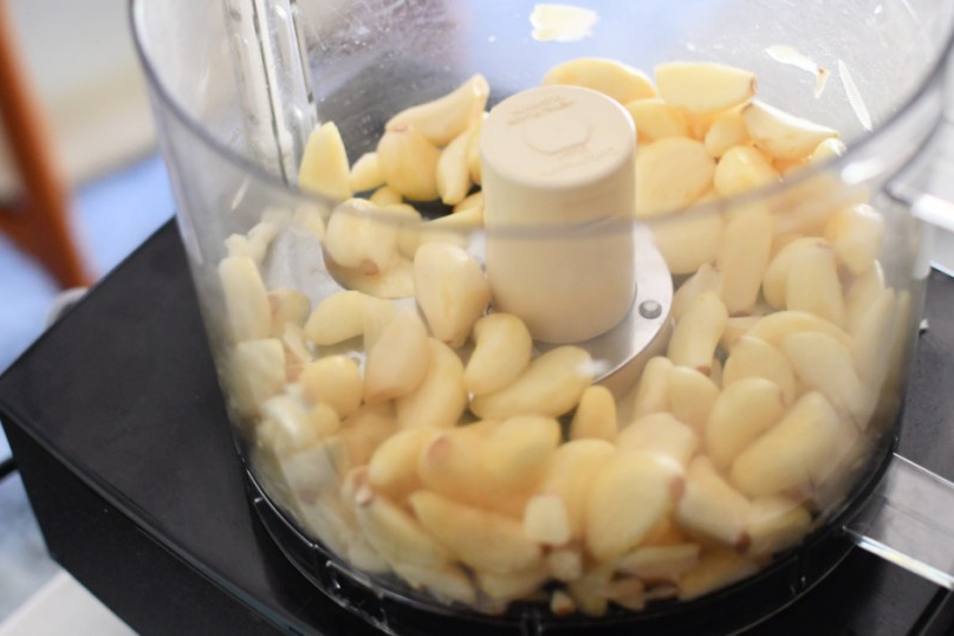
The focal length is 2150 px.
* **the peeled garlic clove at (x=478, y=534) z distance from camera:** 0.449 metres
* **object width the white plastic center hub:** 0.032 metres
* **the white plastic center hub length:** 0.056 metres
* **the peeled garlic clove at (x=478, y=534) long side:** 0.031 metres
